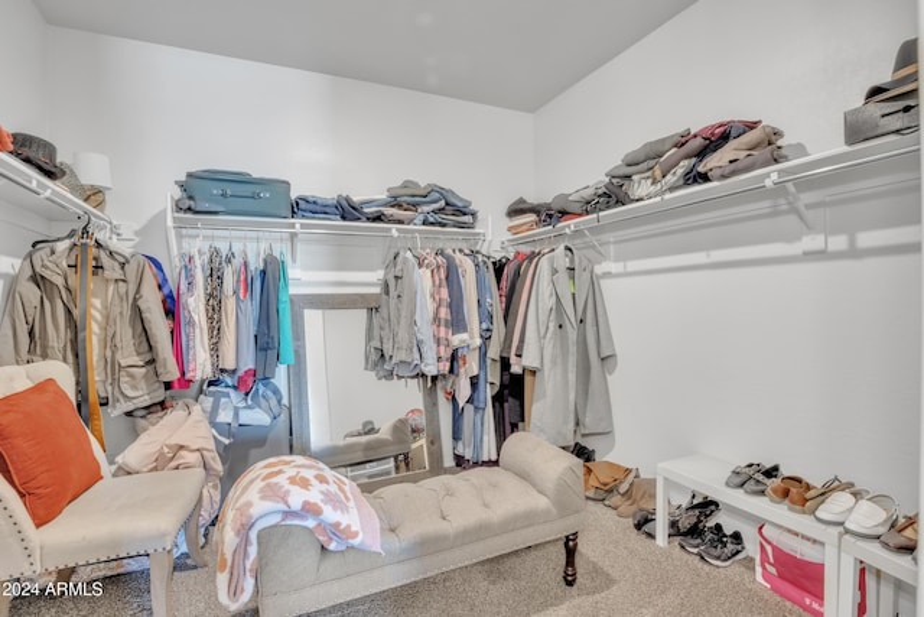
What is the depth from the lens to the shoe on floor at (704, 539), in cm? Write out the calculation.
Edges: (681, 548), (723, 528)
Real span across the view ≈ 21.7 cm
Span in pixels = sqrt((723 - 681)^2 + (548 - 528)^2) = 47 px
Focal length ≈ 450 px
Depth = focal length * real span / span in pixels = 450 * 21.7 / 47 = 207.8 cm
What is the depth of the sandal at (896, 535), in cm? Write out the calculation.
Edges: (906, 515), (906, 553)
Real span across the view ≈ 11.4 cm
Span in pixels = 553 - 515 = 38 px
Depth = focal length * real span / span in pixels = 450 * 11.4 / 38 = 135.0 cm
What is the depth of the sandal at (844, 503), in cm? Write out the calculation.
Edges: (853, 486), (824, 523)
Real span across the view ≈ 16.3 cm
Span in pixels = sqrt((853 - 824)^2 + (523 - 486)^2) = 47 px
Depth = focal length * real span / span in pixels = 450 * 16.3 / 47 = 156.1 cm
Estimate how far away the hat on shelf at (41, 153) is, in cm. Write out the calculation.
Edges: (11, 137), (64, 170)
Real span across the view ≈ 25.1 cm
Span in pixels = sqrt((64 - 11)^2 + (170 - 137)^2) = 62 px
Depth = focal length * real span / span in pixels = 450 * 25.1 / 62 = 182.2 cm
